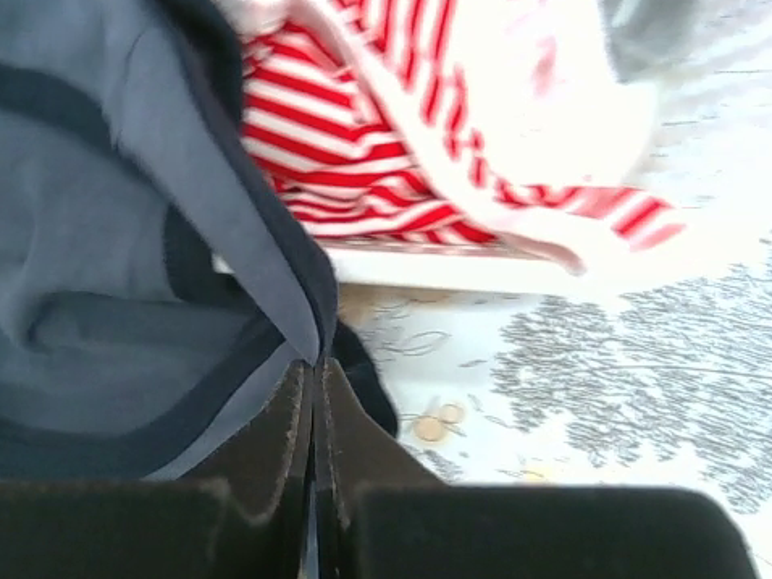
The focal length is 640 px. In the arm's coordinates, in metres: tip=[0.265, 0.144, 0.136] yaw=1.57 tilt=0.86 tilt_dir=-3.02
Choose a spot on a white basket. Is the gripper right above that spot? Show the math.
White basket: at (737, 152)
Going straight down, the gripper lands at: (357, 334)
Offset right in the picture ≈ 0.118 m
Offset up in the picture ≈ 0.059 m
Picture right, in the arm's axes = (cos(yaw), sin(yaw)) = (cos(1.57), sin(1.57)) = (0.001, 1.000)
Picture up, in the arm's axes = (-sin(yaw), cos(yaw)) = (-1.000, 0.001)
Move = offset right × picture right + offset up × picture up = 0.118 × (0.001, 1.000) + 0.059 × (-1.000, 0.001) = (-0.059, 0.118) m
Goal = tip + move = (0.265, 0.144) + (-0.059, 0.118) = (0.206, 0.262) m
Distance to move = √((-0.059)² + 0.118²) = 0.132 m
Lined up (within 0.02 m)? 0.132 ≥ 0.02, so no
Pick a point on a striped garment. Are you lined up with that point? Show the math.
Striped garment: at (339, 160)
Going straight down, the gripper lands at: (357, 334)
Offset right in the picture ≈ -0.001 m
Offset up in the picture ≈ 0.060 m
Picture right, in the arm's axes = (cos(yaw), sin(yaw)) = (cos(1.57), sin(1.57)) = (0.001, 1.000)
Picture up, in the arm's axes = (-sin(yaw), cos(yaw)) = (-1.000, 0.001)
Move = offset right × picture right + offset up × picture up = -0.001 × (0.001, 1.000) + 0.060 × (-1.000, 0.001) = (-0.060, -0.001) m
Goal = tip + move = (0.265, 0.144) + (-0.060, -0.001) = (0.205, 0.143) m
Distance to move = √((-0.060)² + (-0.001)²) = 0.060 m
Lined up (within 0.02 m)? 0.060 ≥ 0.02, so no
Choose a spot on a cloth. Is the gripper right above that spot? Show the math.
Cloth: at (73, 342)
Going straight down, the gripper lands at: (357, 334)
Offset right in the picture ≈ -0.104 m
Offset up in the picture ≈ -0.001 m
Picture right, in the arm's axes = (cos(yaw), sin(yaw)) = (cos(1.57), sin(1.57)) = (0.001, 1.000)
Picture up, in the arm's axes = (-sin(yaw), cos(yaw)) = (-1.000, 0.001)
Move = offset right × picture right + offset up × picture up = -0.104 × (0.001, 1.000) + (-0.001) × (-1.000, 0.001) = (0.001, -0.104) m
Goal = tip + move = (0.265, 0.144) + (0.001, -0.104) = (0.266, 0.040) m
Distance to move = √(0.001² + (-0.104)²) = 0.104 m
Lined up (within 0.02 m)? 0.104 ≥ 0.02, so no
